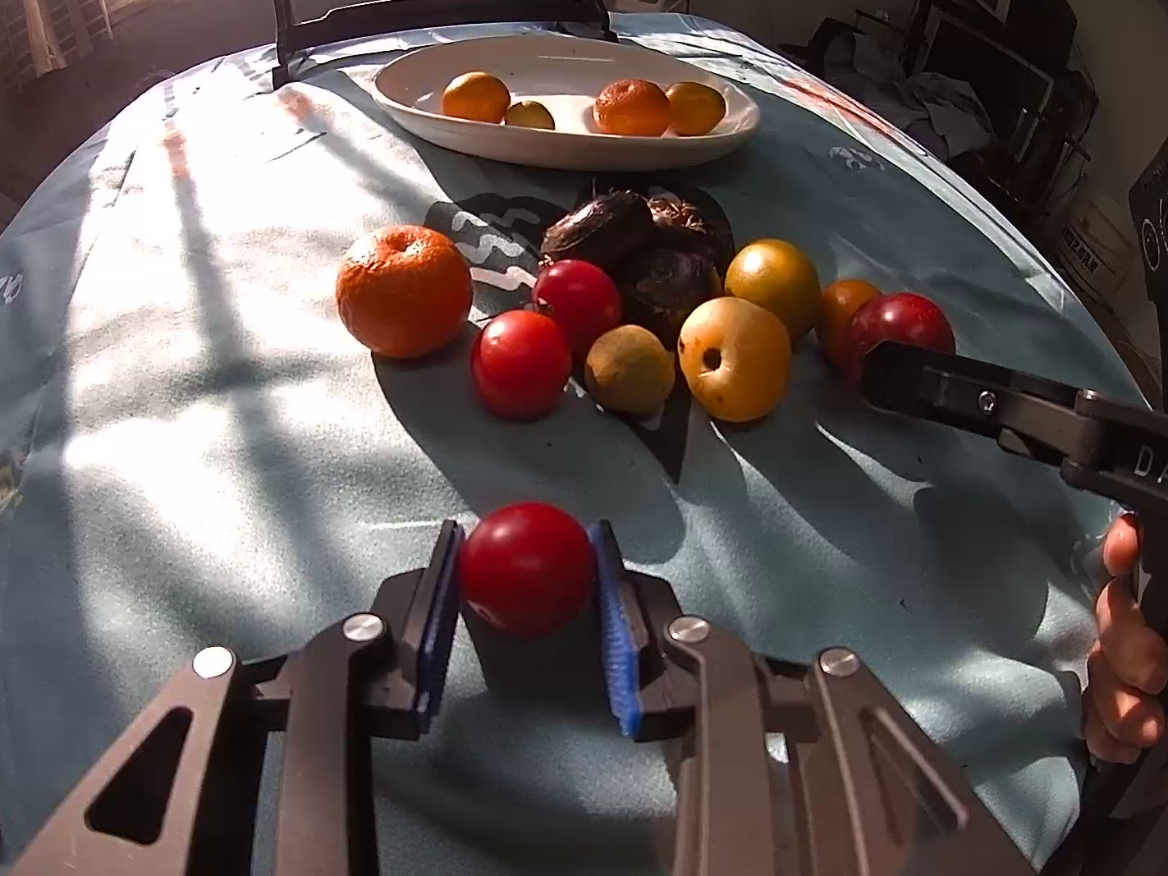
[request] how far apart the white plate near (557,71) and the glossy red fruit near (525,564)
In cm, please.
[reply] 40.1
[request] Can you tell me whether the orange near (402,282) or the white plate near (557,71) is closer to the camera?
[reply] orange
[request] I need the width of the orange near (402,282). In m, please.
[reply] 0.044
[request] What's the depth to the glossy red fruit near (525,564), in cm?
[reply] 10.1
